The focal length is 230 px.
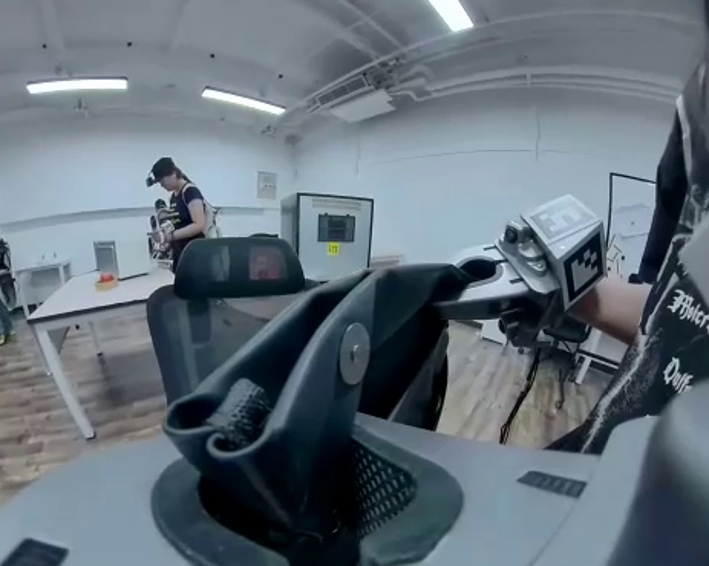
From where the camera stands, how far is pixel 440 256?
3.110 m

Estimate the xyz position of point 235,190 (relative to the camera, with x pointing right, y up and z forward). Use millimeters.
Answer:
(-2214, 1824, 3861)

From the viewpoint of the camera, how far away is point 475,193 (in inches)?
108.45

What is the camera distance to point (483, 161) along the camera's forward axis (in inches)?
103.77

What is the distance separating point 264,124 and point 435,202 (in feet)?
11.583

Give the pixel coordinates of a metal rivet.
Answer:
[352, 354]

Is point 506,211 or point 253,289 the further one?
point 506,211

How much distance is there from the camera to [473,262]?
0.834 feet

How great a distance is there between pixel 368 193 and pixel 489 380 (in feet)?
10.225

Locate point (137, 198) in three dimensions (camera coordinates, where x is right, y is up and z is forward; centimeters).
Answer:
(-339.7, 145.4, 257.1)

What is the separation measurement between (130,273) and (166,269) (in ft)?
0.957

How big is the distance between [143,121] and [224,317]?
4414mm

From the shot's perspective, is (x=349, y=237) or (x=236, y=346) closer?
(x=236, y=346)

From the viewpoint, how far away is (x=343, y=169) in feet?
13.095

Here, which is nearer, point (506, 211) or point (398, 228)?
point (506, 211)

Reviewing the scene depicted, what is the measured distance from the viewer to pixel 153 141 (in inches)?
100.26

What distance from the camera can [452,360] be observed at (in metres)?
2.086

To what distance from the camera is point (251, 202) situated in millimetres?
4176
